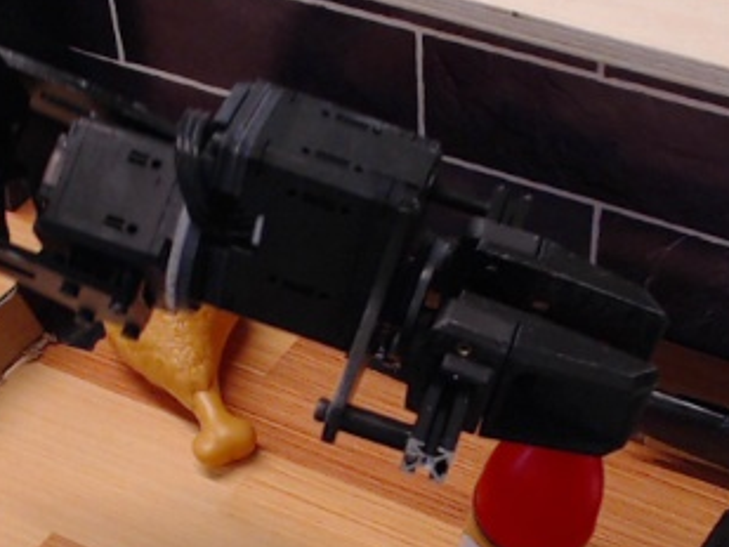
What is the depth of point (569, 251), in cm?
33.8
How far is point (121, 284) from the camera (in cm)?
33.1
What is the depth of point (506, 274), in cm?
33.6
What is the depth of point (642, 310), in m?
0.33
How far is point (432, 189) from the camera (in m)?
0.36
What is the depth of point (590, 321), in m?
0.34
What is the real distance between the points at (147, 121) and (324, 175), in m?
0.06
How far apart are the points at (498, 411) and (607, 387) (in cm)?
2.6
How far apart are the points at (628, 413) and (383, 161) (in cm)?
7.8
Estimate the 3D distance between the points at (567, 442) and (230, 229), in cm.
8.9
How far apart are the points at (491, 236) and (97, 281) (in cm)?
9.1
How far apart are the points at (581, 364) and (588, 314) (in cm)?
3.1
